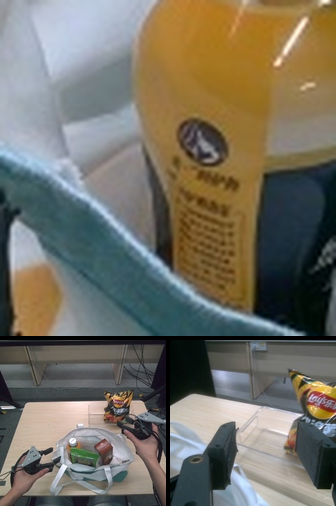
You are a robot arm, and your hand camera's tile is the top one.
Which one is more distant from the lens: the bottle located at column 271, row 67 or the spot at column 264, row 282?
spot at column 264, row 282
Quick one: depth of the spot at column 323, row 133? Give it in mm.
152
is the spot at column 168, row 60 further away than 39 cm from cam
nope
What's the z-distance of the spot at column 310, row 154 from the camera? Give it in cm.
15.3
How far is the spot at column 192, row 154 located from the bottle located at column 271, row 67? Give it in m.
0.026
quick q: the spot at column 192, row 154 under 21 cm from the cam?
yep
